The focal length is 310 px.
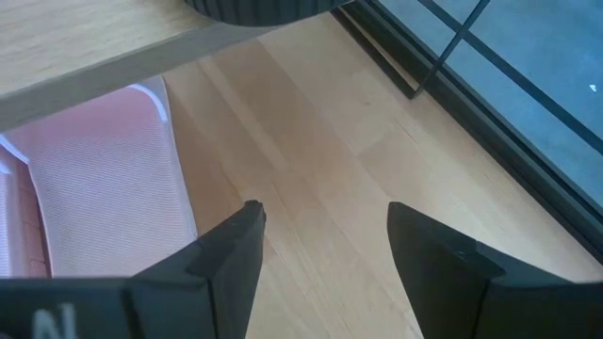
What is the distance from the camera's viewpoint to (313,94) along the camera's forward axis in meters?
0.268

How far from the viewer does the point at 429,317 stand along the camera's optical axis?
3.13 inches

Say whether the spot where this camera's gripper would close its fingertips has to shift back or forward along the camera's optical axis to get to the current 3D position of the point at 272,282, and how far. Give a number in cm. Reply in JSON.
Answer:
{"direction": "forward", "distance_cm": 9.5}

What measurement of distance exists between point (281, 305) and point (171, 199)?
0.103 meters

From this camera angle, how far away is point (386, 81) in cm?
28.0

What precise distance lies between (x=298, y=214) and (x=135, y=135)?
0.425 ft

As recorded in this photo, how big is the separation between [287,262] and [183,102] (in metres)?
0.156

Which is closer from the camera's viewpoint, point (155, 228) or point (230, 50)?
point (155, 228)

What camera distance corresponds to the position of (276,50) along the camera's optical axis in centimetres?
28.5

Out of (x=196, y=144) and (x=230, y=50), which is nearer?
(x=196, y=144)

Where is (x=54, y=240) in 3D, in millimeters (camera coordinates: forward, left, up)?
(194, 157, -46)

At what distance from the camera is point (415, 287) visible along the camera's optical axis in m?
0.086

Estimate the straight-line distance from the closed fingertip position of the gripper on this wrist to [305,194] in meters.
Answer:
0.122

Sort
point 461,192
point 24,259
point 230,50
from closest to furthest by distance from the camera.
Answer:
1. point 24,259
2. point 461,192
3. point 230,50

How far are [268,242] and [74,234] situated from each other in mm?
125

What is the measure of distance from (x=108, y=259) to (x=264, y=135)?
13.8 cm

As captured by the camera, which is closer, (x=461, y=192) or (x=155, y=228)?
(x=155, y=228)

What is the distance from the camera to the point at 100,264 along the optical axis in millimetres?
193

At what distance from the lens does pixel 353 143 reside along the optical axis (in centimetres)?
25.1

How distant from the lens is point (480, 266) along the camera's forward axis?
0.205 ft

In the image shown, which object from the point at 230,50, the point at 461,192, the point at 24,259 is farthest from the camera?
the point at 230,50

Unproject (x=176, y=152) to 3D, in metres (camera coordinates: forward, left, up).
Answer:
(0.225, 0.090, 0.013)

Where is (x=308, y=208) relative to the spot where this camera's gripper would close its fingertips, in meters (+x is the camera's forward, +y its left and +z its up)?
(0.118, 0.003, -0.010)

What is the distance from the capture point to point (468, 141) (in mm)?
260

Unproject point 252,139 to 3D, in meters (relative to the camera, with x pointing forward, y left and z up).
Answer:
(0.246, 0.038, 0.024)

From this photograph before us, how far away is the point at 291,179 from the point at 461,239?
0.167 metres

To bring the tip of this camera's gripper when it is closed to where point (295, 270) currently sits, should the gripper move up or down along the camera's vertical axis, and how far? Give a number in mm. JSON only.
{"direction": "down", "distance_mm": 51}
